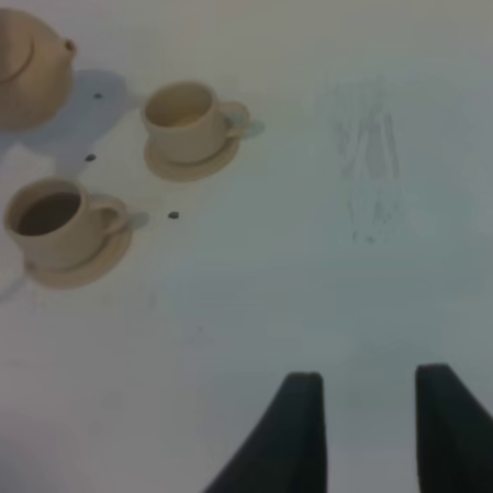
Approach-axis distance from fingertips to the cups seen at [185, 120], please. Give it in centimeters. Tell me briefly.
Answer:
Around 35.9 centimetres forward.
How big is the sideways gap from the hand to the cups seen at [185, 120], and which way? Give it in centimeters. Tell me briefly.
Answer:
Estimate: 10.8 centimetres left.
